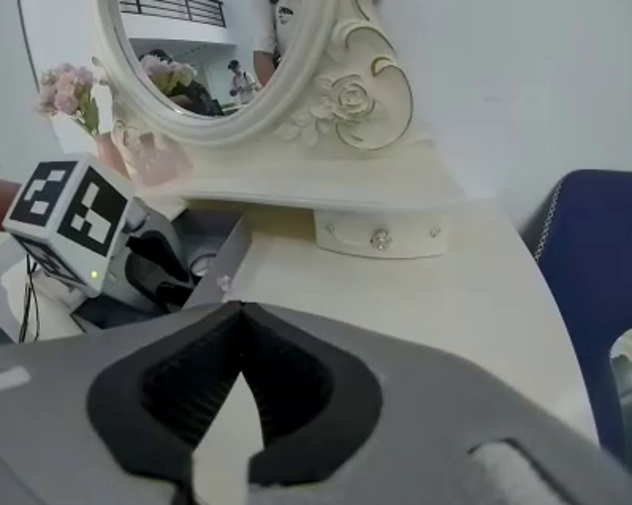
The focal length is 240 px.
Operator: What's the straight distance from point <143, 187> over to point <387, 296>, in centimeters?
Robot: 46.3
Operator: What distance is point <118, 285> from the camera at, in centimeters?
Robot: 17.4
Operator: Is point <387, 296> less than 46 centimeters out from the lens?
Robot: yes
